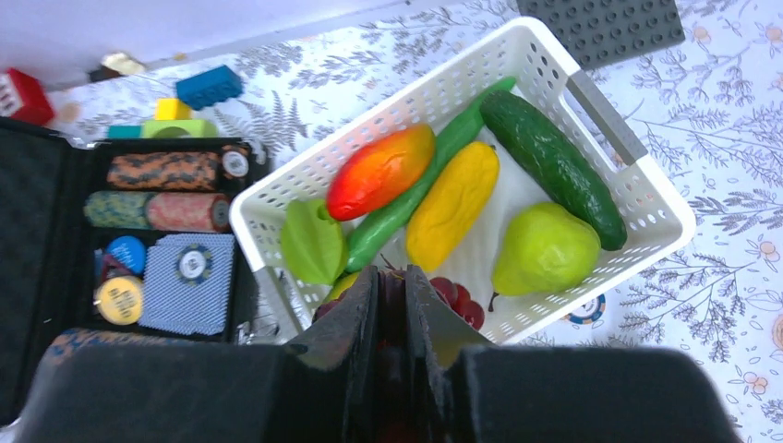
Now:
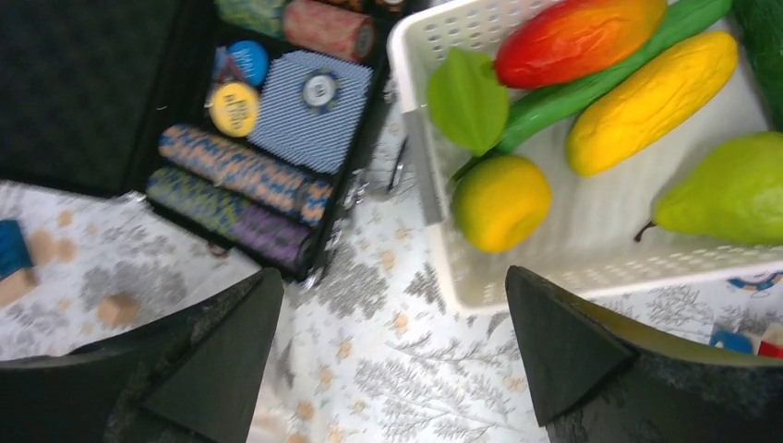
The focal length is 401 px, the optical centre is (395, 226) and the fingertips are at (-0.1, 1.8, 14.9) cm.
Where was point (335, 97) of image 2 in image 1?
[208, 265]
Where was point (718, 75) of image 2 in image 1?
[487, 172]
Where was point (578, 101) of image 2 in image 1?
[401, 216]
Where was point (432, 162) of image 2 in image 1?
[293, 301]
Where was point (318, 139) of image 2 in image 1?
[202, 306]
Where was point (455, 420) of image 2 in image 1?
out of view
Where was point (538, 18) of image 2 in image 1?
[346, 165]
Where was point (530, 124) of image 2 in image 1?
[370, 243]
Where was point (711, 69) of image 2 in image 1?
[479, 170]
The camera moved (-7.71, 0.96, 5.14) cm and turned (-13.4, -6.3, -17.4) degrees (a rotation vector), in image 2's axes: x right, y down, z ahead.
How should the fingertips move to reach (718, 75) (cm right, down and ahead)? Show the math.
Match in image 1: (487, 172)
Lens distortion: small
Without the rotation = (487, 172) rotated by (13.4, 6.3, 17.4) degrees = (569, 110)
Parallax in x = 569 - 718 = -149 px
Pixels from centre = 569 - 395 = 174 px
Depth = (focal length × move right - pixels from centre × move ahead) / parallax = (401 × (-7.71) - 174 × 5.14) / (-149) = (-3091.71 - 894.36) / (-149) = -3986.07 / (-149) = 26.8 cm
Right of the camera ≈ 22.0 cm
Down from the camera ≈ -10.2 cm
Offset = (right, down, depth) - fingertips = (22.0, -10.2, 26.8) - (-0.1, 1.8, 14.9) = (22.1, -12.0, 11.9) cm
Between the fingers? no
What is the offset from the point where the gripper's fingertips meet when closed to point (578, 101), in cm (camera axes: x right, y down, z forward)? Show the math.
Match in image 1: (401, 216)
Lens distortion: small
Without the rotation = (401, 216) rotated by (13.4, 6.3, 17.4) degrees = (463, 130)
Parallax in x = 463 - 578 = -115 px
Pixels from centre = 463 - 395 = 68 px
Depth = (focal length × move right - pixels from centre × move ahead) / parallax = (401 × (-7.71) - 68 × 5.14) / (-115) = (-3091.71 - 349.52) / (-115) = -3441.23 / (-115) = 29.9 cm
Right of the camera ≈ 13.8 cm
Down from the camera ≈ -9.4 cm
Offset = (right, down, depth) - fingertips = (13.8, -9.4, 29.9) - (-0.1, 1.8, 14.9) = (13.9, -11.2, 15.0) cm
Between the fingers? no
